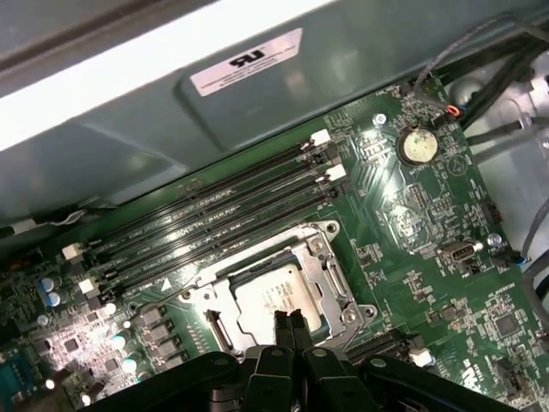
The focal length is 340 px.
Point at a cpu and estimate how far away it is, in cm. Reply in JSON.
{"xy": [270, 296], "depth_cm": 19.6}
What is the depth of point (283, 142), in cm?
20.0
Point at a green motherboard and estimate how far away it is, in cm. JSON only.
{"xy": [429, 284], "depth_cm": 20.7}
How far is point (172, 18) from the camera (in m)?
0.050
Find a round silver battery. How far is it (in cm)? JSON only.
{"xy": [418, 144], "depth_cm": 19.8}
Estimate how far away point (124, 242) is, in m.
0.199
